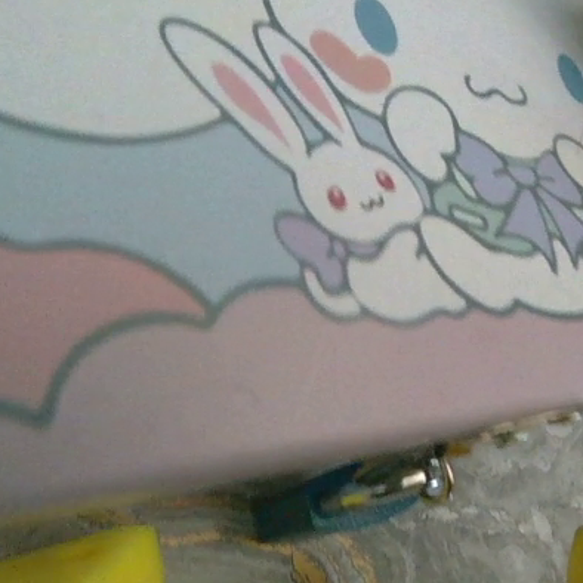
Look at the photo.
Measure the gap from the fingertips to the tin at pixel 98,281.
[A] 68 millimetres
[B] 36 millimetres
Answer:
A
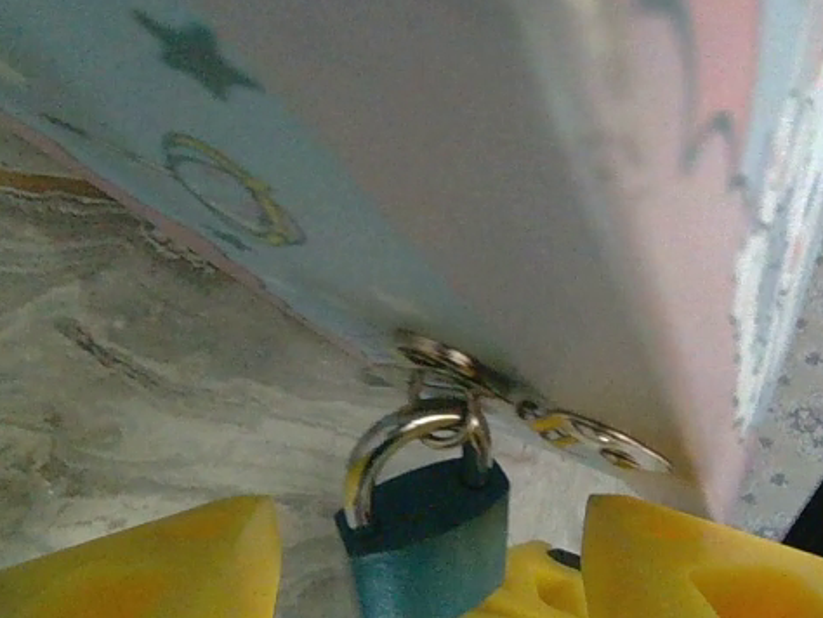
Measure the gap from the fingertips to the padlock at pixel 421,532.
Answer:
5 millimetres.
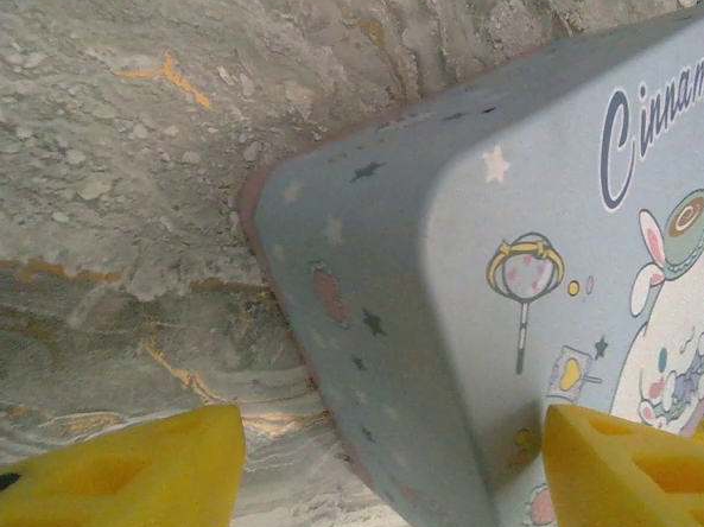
Measure the gap from the fingertips to the light-blue rectangular cartoon-printed tin at pixel 475,267.
[A] 21 millimetres
[B] 40 millimetres
Answer:
B
